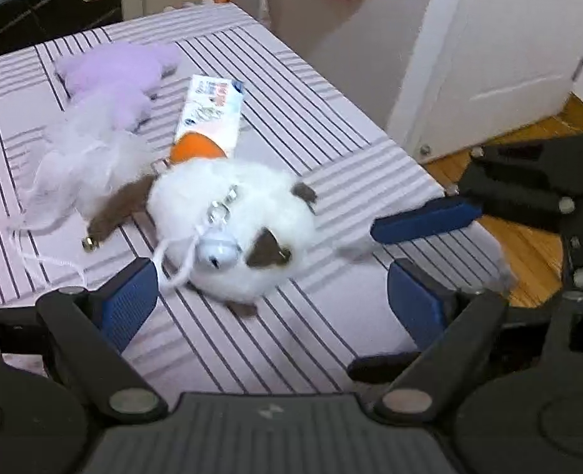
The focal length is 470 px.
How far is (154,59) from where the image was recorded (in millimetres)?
339

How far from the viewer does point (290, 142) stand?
34.6cm

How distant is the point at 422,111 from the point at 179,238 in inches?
39.32

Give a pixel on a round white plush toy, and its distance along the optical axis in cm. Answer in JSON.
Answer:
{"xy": [232, 228], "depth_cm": 21.7}

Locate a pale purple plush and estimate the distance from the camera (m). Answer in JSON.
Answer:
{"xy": [122, 78], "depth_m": 0.314}

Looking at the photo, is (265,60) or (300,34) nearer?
(265,60)

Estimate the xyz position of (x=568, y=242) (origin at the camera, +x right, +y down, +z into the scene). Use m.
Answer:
(0.115, 0.007, 0.170)

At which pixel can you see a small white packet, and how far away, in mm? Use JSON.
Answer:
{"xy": [210, 112], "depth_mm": 321}

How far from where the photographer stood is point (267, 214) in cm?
22.5

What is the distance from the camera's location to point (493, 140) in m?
1.427

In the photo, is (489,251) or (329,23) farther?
(329,23)

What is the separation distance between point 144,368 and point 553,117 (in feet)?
5.880

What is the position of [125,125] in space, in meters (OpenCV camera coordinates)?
(-0.113, -0.074, 0.296)

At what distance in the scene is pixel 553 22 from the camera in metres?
1.071

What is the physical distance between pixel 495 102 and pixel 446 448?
1384 mm

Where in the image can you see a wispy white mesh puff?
(88,159)

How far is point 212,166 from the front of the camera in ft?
0.754

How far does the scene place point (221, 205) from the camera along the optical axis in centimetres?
21.7

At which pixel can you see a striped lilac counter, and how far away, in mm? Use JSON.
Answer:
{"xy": [313, 153], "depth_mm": 342}

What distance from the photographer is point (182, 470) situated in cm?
4.8

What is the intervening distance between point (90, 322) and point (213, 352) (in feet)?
0.510

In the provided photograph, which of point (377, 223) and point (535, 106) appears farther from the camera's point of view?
point (535, 106)
